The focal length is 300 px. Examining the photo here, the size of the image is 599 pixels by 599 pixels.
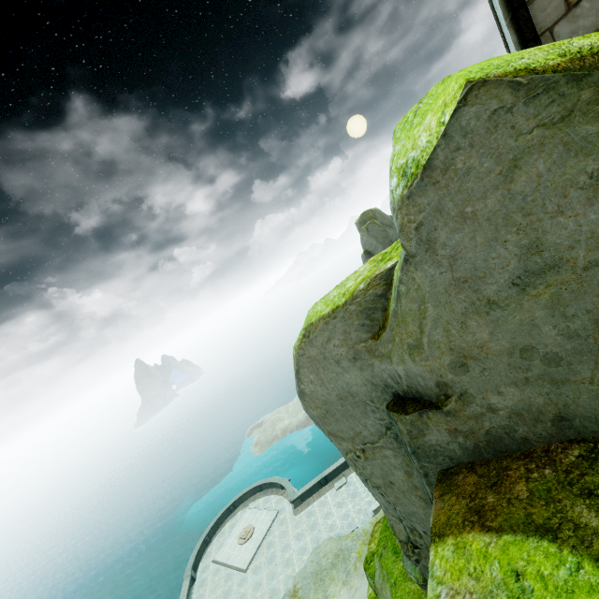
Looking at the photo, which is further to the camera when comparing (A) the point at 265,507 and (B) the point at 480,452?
(A) the point at 265,507

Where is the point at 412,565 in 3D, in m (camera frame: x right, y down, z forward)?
(1.60, 3.78, 4.25)

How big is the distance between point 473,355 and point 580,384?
572mm

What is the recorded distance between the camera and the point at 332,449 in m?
58.6

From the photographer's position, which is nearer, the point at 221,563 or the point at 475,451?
the point at 475,451

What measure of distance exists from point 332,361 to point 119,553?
111248 millimetres

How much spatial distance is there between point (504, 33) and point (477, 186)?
12.0 feet

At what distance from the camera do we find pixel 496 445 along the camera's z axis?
2154mm

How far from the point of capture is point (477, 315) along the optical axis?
6.72 feet

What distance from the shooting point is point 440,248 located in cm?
209

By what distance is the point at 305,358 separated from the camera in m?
3.57

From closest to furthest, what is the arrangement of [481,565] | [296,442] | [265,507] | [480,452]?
[481,565] → [480,452] → [265,507] → [296,442]

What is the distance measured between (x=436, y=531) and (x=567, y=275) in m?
1.78

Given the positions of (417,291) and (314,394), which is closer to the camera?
(417,291)

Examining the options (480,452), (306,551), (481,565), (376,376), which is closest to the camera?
(481,565)

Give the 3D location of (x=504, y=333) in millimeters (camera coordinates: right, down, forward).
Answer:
(1348, 225, 1975)

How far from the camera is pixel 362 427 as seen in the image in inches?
136

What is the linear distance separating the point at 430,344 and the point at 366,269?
1570mm

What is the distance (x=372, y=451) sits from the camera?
350cm

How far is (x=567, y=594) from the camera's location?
1330mm

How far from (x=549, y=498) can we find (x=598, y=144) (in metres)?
1.92

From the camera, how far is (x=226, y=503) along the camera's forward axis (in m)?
62.1

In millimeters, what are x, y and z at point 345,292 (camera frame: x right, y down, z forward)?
(507, -77, 3277)
